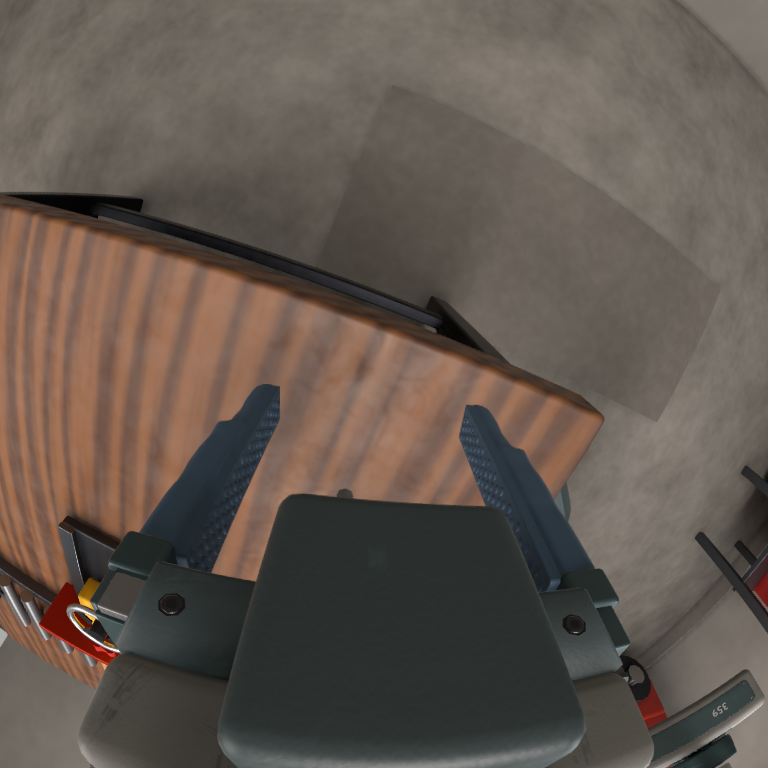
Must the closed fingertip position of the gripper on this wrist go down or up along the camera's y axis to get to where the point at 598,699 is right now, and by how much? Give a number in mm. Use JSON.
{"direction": "down", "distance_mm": 34}

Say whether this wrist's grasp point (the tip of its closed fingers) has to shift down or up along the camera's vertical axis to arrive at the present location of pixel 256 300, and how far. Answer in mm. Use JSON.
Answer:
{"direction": "up", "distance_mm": 90}

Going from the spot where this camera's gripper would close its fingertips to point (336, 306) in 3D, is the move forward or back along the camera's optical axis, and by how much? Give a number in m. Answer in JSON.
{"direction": "forward", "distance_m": 0.180}

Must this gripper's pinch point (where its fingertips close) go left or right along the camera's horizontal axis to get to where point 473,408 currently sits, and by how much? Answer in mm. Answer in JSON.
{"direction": "right", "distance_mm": 44}

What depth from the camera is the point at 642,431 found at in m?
1.399

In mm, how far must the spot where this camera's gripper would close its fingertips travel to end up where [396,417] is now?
218

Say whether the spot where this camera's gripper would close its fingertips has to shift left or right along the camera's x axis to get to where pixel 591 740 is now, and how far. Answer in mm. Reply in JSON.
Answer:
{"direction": "right", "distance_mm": 34}

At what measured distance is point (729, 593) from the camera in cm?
186.1

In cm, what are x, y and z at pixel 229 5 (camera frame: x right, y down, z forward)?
(-51.7, -126.6, 76.6)

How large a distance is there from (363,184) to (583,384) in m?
1.026

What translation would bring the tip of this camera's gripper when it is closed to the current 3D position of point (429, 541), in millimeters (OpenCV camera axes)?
(11, 6, -126)

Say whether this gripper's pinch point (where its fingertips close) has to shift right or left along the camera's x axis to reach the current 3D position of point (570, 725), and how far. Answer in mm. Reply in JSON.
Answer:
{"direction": "right", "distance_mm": 21}

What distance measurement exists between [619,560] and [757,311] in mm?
1500

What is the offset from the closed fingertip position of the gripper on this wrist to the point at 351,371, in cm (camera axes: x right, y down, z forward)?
(-2.6, -2.4, 19.7)

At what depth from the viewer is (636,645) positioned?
2226 millimetres

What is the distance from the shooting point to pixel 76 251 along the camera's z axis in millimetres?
305

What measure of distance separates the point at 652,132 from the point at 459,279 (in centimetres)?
96.9

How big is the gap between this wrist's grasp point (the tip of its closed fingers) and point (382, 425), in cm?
22.2

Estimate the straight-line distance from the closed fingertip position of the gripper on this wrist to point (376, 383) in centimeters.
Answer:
20.3

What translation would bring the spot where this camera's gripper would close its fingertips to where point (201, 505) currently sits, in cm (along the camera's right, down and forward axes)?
(-4.0, 1.8, -8.2)
